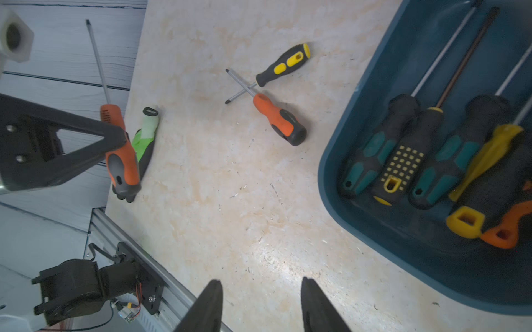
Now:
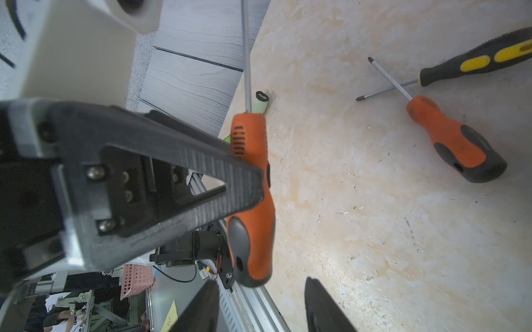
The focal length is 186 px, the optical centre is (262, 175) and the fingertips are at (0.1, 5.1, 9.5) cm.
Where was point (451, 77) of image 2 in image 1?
[273, 78]
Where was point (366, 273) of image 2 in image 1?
[257, 236]
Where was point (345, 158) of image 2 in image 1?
[227, 151]
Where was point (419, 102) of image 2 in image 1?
[258, 98]
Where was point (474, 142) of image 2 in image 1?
[286, 119]
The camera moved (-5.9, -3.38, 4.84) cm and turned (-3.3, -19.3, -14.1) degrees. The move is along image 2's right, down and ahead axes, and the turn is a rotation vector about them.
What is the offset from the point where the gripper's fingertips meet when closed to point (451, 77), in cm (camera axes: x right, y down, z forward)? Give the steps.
Same point in image 1: (273, 78)
Lens distortion: small
Corrected for the turn = (273, 78) rotated by (3.3, 19.3, 14.1) degrees = (370, 67)
Parallax in x = 370 - 451 = -81 px
Pixels from centre = 370 - 262 = 108 px
Depth = (focal length · move right - pixels from centre · move ahead) / parallax = (186 · (-5.9) - 108 · 4.84) / (-81) = (-1097.4 - 522.72) / (-81) = -1620.12 / (-81) = 20.0 cm
Right of the camera ≈ 20.3 cm
Down from the camera ≈ -9.9 cm
From the fingertips = (right, down, depth) - fingertips = (20.3, -9.9, 20.0) - (0.1, 5.1, 9.5) = (20.2, -15.0, 10.5) cm
Would closing now pinch that exact spot? no
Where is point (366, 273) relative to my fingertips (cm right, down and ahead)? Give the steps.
Same point in image 1: (257, 236)
Lens distortion: small
Corrected for the turn = (257, 236) rotated by (3.3, 19.3, 14.1) degrees = (306, 231)
Parallax in x = 306 - 366 = -60 px
Pixels from centre = 306 - 262 = 44 px
Depth = (focal length · move right - pixels from centre · move ahead) / parallax = (186 · (-5.9) - 44 · 4.84) / (-60) = (-1097.4 - 212.96) / (-60) = -1310.36 / (-60) = 21.8 cm
Right of the camera ≈ 12.2 cm
Down from the camera ≈ 10.7 cm
From the fingertips = (right, down, depth) - fingertips = (12.2, 10.7, 21.8) - (0.1, 5.1, 9.5) = (12.1, 5.6, 12.3) cm
Would closing now pinch that exact spot? no
